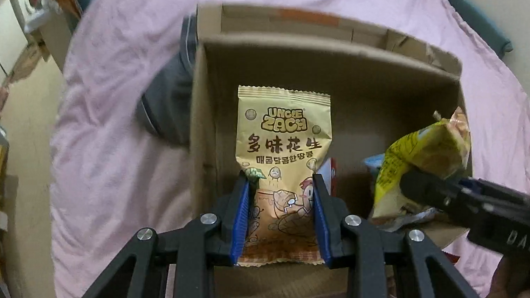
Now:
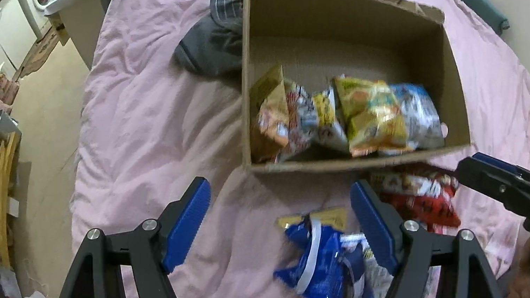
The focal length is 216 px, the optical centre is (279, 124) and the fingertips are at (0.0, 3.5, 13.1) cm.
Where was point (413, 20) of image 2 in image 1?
[424, 77]
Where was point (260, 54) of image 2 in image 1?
[228, 122]
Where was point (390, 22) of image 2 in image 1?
[396, 78]
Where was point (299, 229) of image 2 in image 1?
out of view
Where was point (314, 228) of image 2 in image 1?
out of view
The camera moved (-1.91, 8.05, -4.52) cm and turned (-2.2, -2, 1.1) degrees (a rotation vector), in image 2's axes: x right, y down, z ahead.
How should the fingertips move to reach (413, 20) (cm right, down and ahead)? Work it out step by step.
Match in image 1: (424, 77)
Lens distortion: too large to triangulate
Depth ≈ 22.6 cm
Right of the camera ≈ 18.0 cm
Down from the camera ≈ -14.0 cm
Offset = (right, down, depth) − fingertips = (18.0, -14.0, 22.6) − (0.0, 3.5, 13.1) = (18.0, -17.5, 9.5) cm
Would the fingertips close on that exact spot? no
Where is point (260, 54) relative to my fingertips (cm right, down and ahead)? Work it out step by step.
Match in image 1: (228, 122)
Lens distortion: small
Without the rotation = (228, 122) rotated by (2.2, 2, -1.1) degrees = (236, 115)
Disparity in y = 115 − 54 = 61 px
Pixels from centre = 115 − 124 = -9 px
Depth = (focal length × move down − pixels from centre × move ahead) ÷ disparity = (216 × 8.05 − (-9) × (-4.52)) ÷ 61 = (1738.8 − 40.68) ÷ 61 = 1698.12 ÷ 61 = 27.8 cm
Right of the camera ≈ -2.6 cm
Down from the camera ≈ -9.5 cm
Offset = (right, down, depth) − fingertips = (-2.6, -9.5, 27.8) − (0.0, 3.5, 13.1) = (-2.6, -13.0, 14.7) cm
Would the fingertips close on that exact spot? no
